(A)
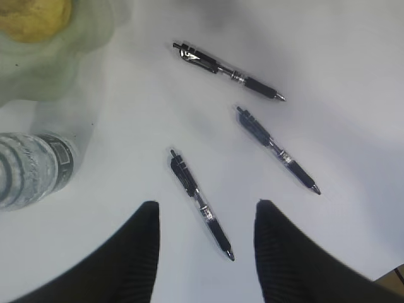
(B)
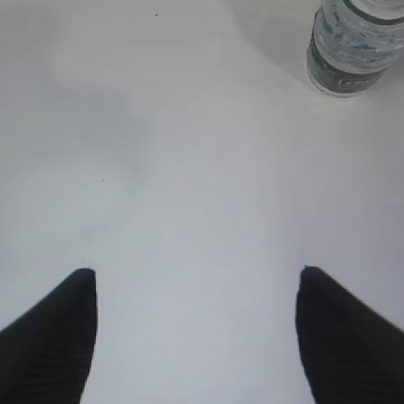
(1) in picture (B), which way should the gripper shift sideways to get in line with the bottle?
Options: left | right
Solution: right
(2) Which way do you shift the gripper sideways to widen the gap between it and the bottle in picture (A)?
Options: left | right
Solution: right
